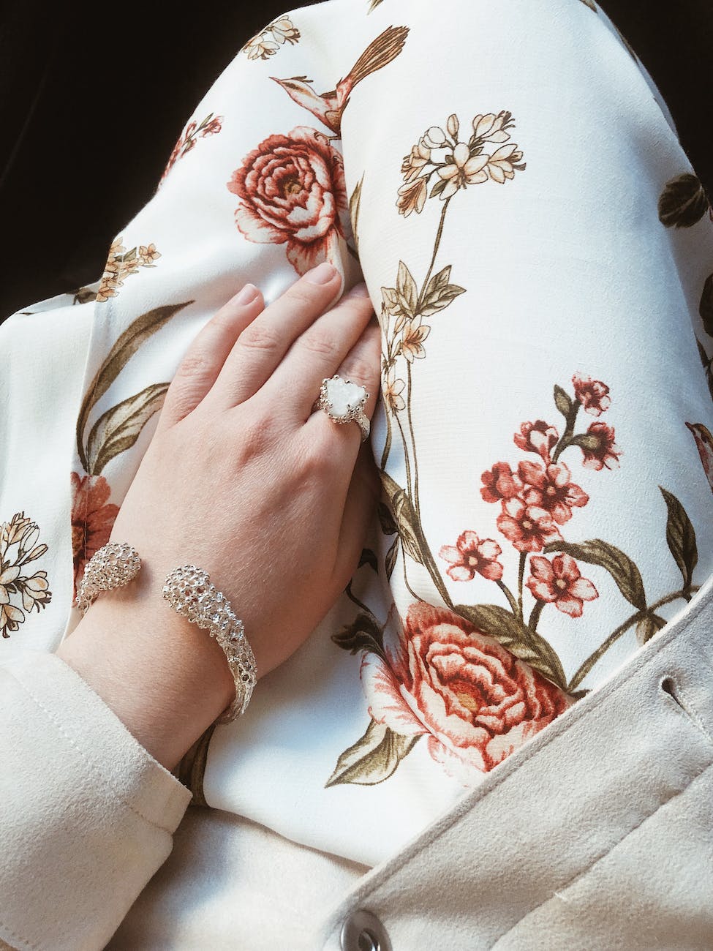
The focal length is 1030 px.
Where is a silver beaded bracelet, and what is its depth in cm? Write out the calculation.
Position in the image: (183, 601)
Edge pixels: (96, 551), (256, 666)
Size in the image = √((256 - 96)² + (666 - 551)²) = 197 px
Physical size ≈ 5.9 cm
Depth = focal length × physical size / size in the image = 1030 × 5.9 / 197 = 30.8 cm
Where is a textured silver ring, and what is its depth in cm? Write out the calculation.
Position in the image: (345, 402)
Edge pixels: (324, 380), (370, 431)
Size in the image = √((370 - 324)² + (431 - 380)²) = 69 px
Physical size ≈ 2.3 cm
Depth = focal length × physical size / size in the image = 1030 × 2.3 / 69 = 34.3 cm
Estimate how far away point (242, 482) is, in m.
0.33
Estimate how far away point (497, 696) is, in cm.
29.0
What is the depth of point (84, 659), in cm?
30.8
